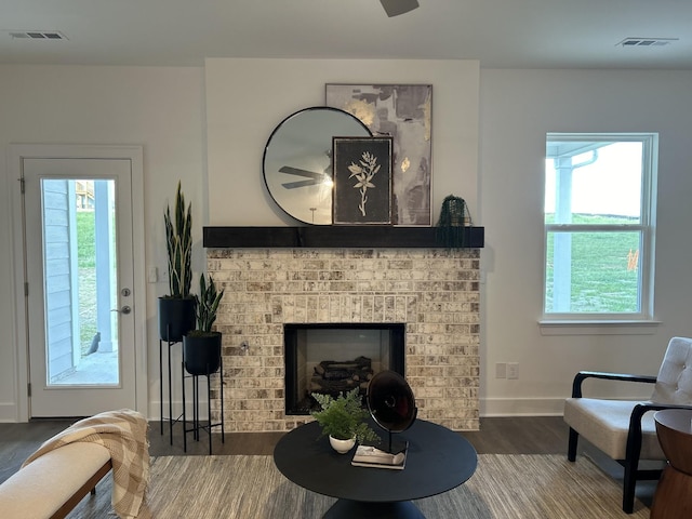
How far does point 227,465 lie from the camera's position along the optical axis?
284 cm

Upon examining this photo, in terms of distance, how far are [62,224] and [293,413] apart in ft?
7.43

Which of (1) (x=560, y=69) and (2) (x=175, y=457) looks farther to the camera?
(1) (x=560, y=69)

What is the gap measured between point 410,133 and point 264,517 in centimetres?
261

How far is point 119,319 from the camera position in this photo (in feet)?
11.6

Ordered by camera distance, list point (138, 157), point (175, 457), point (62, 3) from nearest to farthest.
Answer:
point (62, 3) < point (175, 457) < point (138, 157)

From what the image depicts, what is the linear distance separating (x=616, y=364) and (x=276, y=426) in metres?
2.73

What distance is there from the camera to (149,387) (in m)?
3.58

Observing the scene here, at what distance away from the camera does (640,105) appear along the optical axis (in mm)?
3580

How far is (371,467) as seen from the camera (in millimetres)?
1966

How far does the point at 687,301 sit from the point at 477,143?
214 centimetres

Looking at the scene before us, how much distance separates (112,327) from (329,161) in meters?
2.10

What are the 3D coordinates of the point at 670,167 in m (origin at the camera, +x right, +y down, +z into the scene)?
(2.56, -0.73, 3.61)

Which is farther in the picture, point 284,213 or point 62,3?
point 284,213

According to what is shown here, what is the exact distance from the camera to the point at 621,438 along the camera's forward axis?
238cm

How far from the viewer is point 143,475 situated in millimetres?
2135

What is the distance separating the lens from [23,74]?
3.42 metres

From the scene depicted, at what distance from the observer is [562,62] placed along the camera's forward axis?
11.1ft

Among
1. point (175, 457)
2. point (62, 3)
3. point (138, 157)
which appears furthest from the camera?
point (138, 157)

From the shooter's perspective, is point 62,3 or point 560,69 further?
point 560,69

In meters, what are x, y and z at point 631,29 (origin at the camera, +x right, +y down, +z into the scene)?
(1.77, -1.42, 2.83)

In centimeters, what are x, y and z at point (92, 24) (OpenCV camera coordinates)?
(-152, -141, 275)

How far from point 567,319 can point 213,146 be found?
3062 millimetres
